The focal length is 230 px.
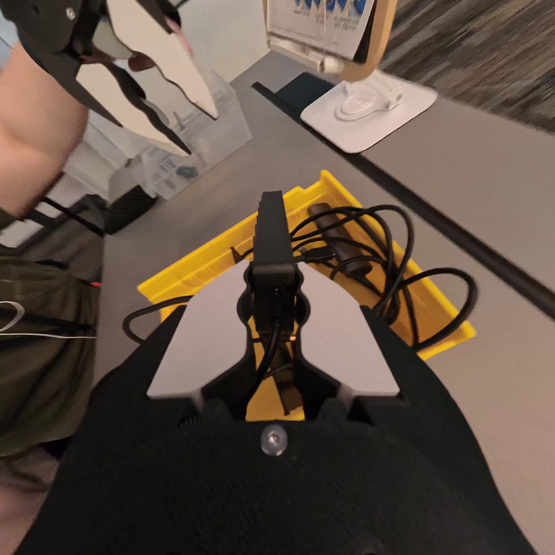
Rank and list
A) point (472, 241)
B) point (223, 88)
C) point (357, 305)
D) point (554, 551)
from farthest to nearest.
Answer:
point (223, 88) → point (472, 241) → point (554, 551) → point (357, 305)

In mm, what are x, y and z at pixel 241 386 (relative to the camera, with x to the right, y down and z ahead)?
(-11, 34, 73)

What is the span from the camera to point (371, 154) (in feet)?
1.27

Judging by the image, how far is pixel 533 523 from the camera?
0.17 meters

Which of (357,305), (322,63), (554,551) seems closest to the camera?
(357,305)

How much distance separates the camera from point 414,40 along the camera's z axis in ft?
5.67

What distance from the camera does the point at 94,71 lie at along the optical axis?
0.583 ft

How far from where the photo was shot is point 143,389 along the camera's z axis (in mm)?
64

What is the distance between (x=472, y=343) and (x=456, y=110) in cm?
35.8

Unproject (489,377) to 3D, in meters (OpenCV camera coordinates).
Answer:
(0.190, 0.090, 0.209)

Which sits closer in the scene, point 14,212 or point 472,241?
point 472,241

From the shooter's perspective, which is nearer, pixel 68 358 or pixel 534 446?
pixel 534 446

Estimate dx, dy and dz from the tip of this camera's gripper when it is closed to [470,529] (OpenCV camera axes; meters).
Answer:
(0.033, 0.049, -0.106)

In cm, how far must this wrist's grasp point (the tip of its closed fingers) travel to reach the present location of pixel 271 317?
3.4

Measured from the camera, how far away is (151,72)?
2238 millimetres

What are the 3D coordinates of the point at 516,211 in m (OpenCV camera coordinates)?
(0.268, -0.074, 0.261)

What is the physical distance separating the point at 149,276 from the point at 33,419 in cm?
32.5

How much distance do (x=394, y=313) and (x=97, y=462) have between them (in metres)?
0.21

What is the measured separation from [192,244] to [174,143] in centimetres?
28.0

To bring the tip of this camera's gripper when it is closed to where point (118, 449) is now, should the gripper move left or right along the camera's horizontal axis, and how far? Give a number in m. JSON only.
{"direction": "left", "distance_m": 0.034}

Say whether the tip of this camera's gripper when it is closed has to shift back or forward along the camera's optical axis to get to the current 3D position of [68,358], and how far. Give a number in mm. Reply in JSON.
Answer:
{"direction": "forward", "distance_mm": 327}

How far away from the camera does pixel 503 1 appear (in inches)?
60.17

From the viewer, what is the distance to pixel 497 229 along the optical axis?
26.1 centimetres

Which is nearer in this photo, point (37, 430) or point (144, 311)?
point (144, 311)

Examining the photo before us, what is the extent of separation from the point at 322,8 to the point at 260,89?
45.0cm

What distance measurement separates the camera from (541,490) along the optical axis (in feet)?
0.56

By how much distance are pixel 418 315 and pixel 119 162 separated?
306.0 cm
